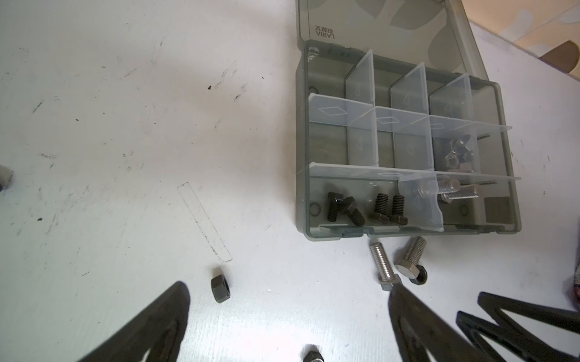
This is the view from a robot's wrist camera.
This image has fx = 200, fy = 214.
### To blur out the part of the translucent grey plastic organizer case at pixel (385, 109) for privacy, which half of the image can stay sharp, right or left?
left

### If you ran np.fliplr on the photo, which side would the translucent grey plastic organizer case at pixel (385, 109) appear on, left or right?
left

